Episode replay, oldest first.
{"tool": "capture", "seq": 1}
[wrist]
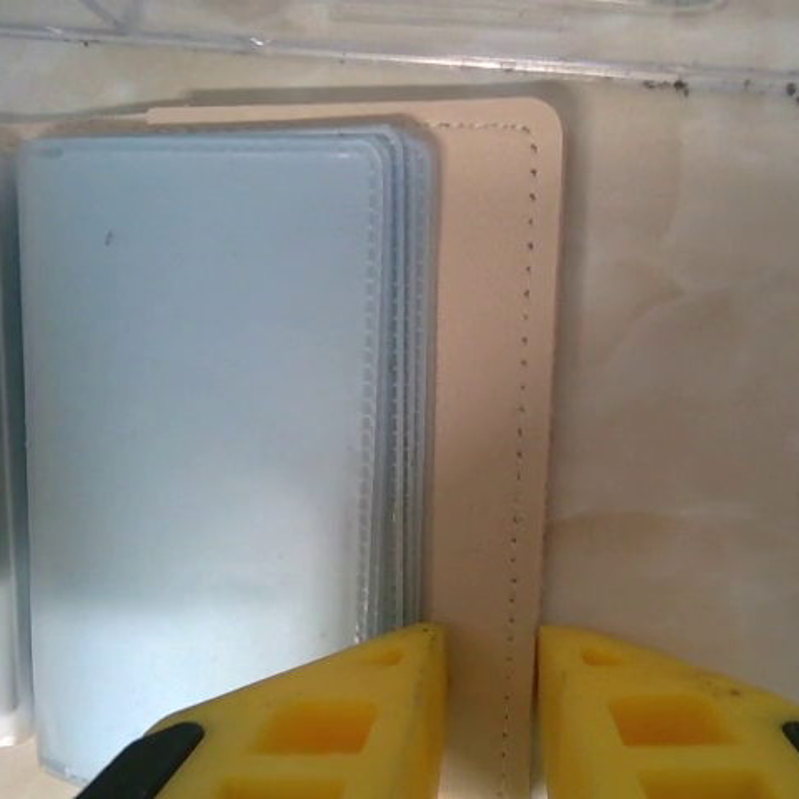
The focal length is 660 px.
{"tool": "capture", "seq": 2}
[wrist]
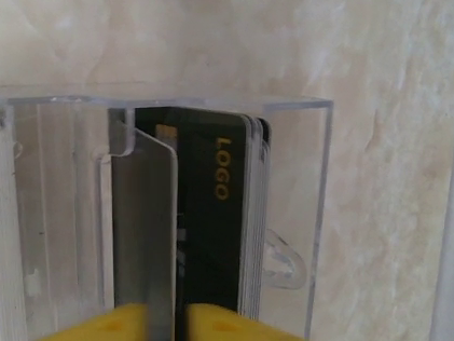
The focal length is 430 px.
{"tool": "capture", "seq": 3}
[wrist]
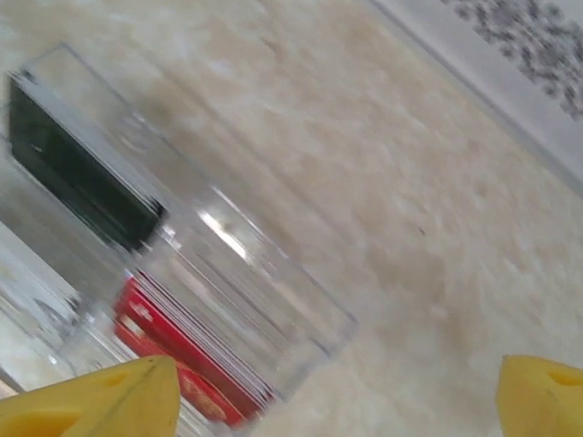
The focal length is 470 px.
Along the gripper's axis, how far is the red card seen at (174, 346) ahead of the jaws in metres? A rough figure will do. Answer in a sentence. I'd say 0.11 metres.
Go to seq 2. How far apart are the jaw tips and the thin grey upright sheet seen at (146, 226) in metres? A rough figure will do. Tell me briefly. Roughly 0.03 metres.
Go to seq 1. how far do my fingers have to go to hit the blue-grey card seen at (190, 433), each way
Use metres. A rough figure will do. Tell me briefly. 0.04 metres left, 0.03 metres up and 0.01 metres forward.
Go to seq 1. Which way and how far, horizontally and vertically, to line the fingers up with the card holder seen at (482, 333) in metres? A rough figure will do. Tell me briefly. Just 0.00 metres left and 0.04 metres up.
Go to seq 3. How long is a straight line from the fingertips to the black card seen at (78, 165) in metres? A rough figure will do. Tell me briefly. Approximately 0.18 metres.
